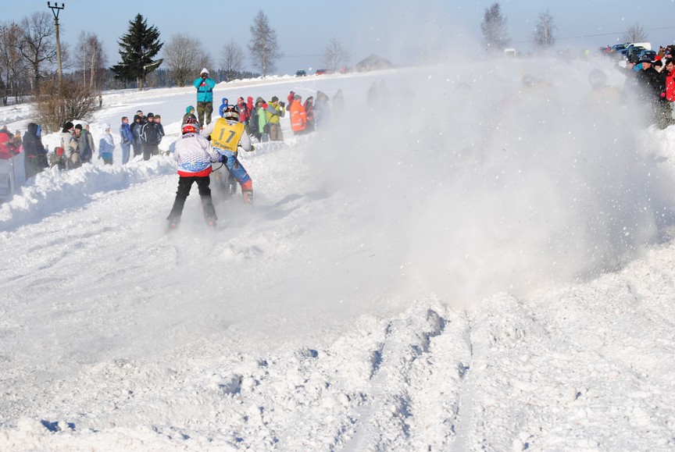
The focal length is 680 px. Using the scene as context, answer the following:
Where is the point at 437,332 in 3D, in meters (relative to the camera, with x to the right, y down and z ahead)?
(0.91, 0.96, 6.15)

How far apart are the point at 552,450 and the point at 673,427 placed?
0.72 m

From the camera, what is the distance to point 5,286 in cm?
809

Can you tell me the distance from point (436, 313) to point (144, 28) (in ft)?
254

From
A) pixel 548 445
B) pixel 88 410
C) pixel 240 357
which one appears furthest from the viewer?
pixel 240 357

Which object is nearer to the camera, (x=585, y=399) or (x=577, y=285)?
(x=585, y=399)

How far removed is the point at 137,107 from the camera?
1791 inches

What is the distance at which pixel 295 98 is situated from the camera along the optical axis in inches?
882

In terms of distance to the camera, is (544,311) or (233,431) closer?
(233,431)

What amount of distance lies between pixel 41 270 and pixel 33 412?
4388 mm

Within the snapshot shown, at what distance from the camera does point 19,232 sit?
1087 cm

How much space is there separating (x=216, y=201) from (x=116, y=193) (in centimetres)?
366

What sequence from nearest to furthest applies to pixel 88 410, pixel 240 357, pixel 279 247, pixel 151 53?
pixel 88 410, pixel 240 357, pixel 279 247, pixel 151 53

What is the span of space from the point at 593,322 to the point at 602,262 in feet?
6.39

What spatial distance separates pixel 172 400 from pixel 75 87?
29.9 metres

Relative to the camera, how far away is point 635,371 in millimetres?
4879

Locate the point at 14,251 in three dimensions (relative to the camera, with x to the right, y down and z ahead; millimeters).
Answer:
(-4627, 369, 9719)

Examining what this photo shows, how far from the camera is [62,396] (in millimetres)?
5051

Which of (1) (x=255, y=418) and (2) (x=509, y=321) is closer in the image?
(1) (x=255, y=418)

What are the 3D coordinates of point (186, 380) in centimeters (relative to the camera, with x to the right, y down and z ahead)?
(-114, 117, 513)

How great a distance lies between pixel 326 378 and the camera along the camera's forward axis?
506 cm

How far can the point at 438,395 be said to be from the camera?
4.75m

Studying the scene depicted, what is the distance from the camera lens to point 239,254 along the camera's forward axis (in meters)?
9.09
